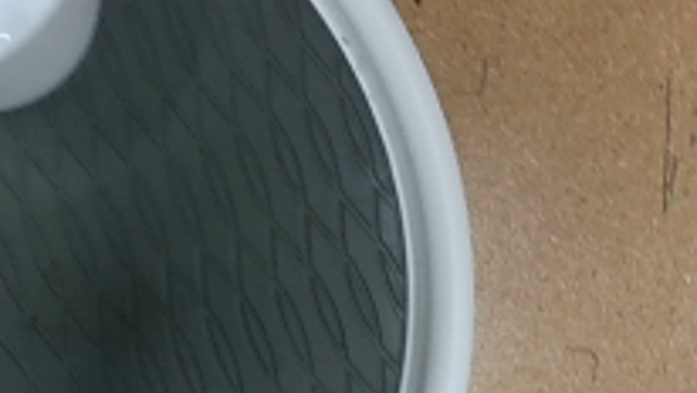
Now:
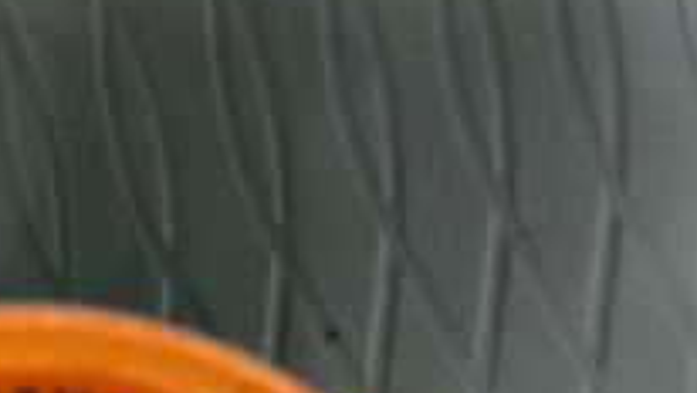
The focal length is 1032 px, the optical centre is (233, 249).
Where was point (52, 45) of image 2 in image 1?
[86, 374]
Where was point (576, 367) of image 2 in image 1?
out of view
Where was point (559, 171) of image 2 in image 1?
[258, 387]
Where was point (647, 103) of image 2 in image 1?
[283, 360]
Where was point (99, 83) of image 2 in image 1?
[103, 383]
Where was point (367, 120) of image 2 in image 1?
[192, 380]
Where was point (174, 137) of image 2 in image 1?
out of view
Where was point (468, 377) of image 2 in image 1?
out of view
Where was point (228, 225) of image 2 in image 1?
out of view
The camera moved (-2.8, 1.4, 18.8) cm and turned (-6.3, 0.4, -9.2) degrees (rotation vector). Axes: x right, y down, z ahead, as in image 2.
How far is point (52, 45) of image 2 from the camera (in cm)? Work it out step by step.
Match in image 1: (86, 374)
Lens distortion: small
Without the rotation = (86, 374) rotated by (6.3, -0.4, 9.2) degrees = (71, 235)
Shift in y = 235 − 45 = 190 px
Pixels from centre = 235 − 249 = -14 px
Depth = (focal length × move down − pixels from centre × move ahead) ÷ shift = (1032 × 1.4 − (-14) × 18.8) ÷ 190 = (1444.8 − (-263.2)) ÷ 190 = 1708 ÷ 190 = 9.0 cm
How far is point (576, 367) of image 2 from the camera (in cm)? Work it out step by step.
Match in image 1: out of view, so can't triangulate
Depth by eye ≈ 9.4 cm
